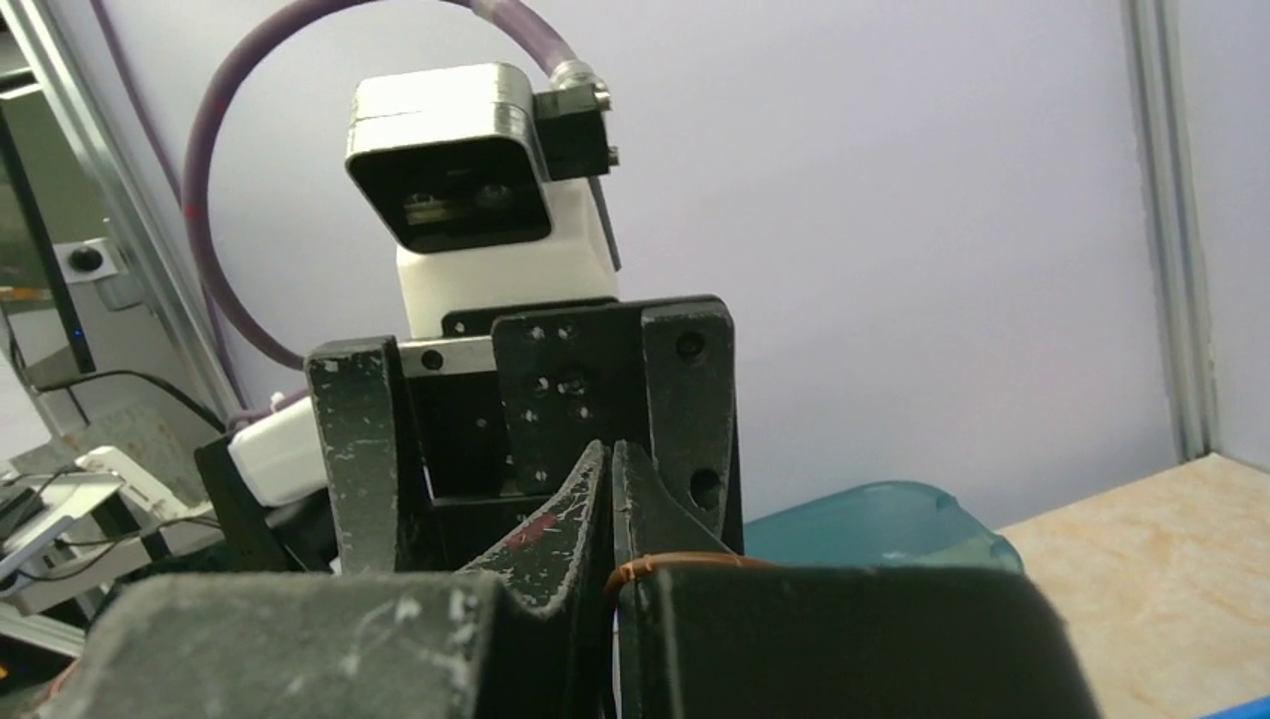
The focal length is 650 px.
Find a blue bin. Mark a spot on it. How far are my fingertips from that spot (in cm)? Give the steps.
Where the fingertips would meet: at (618, 453), depth ≈ 14.9 cm
Blue bin: at (888, 523), depth ≈ 73.2 cm
Forward = object depth - fingertip depth = 73.2 - 14.9 = 58.3 cm
Right of the fingertips ≈ 29.1 cm
Down from the fingertips ≈ 16.1 cm
Total distance = √(forward² + right² + down²) = √(58.3² + 29.1² + 16.1²) = 67.1 cm
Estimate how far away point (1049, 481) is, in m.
0.78
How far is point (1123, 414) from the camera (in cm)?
77.1
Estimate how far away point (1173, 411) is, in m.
0.77
